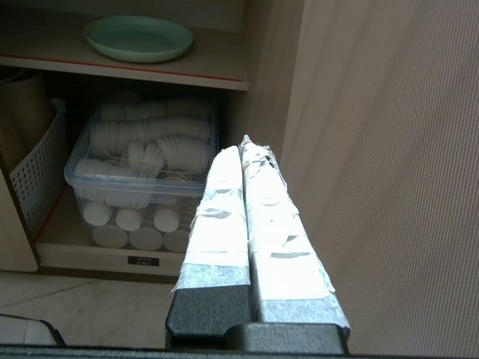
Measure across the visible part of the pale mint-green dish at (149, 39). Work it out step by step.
Real size ≈ 19.7 cm
Opposite edges: (85, 37), (192, 42)
Size in the image = √((192 - 85)² + (42 - 37)²) = 107 px
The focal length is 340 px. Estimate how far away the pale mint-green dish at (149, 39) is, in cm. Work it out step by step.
Distance from the camera = focal length · real size / size in the image = 340 · 19.7 / 107 = 62.6 cm
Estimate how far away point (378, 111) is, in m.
0.205
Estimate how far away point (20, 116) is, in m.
0.754
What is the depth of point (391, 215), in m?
0.188
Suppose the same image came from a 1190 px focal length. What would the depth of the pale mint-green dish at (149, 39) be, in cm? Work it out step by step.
Distance from the camera = focal length · real size / size in the image = 1190 · 19.7 / 107 = 219.1 cm
